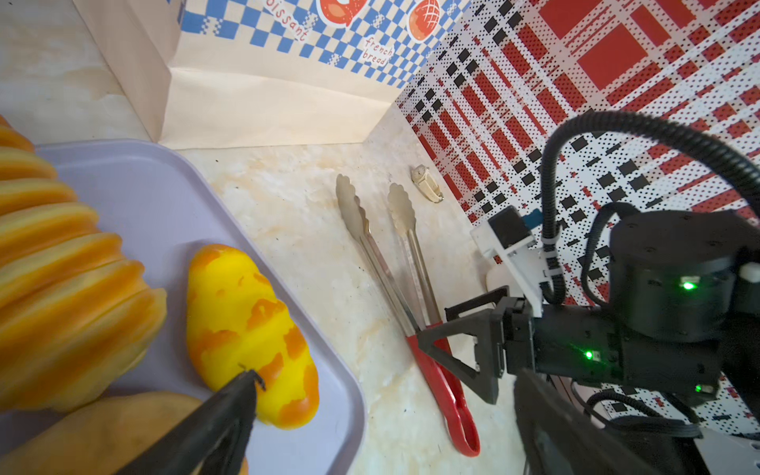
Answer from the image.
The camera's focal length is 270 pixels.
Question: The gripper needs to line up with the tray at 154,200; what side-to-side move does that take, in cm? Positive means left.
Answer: 16.5

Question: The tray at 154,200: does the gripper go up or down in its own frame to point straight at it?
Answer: up

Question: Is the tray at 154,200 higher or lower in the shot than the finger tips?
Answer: higher

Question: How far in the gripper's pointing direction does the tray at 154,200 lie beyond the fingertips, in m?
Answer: 0.124

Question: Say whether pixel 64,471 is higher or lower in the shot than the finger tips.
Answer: lower

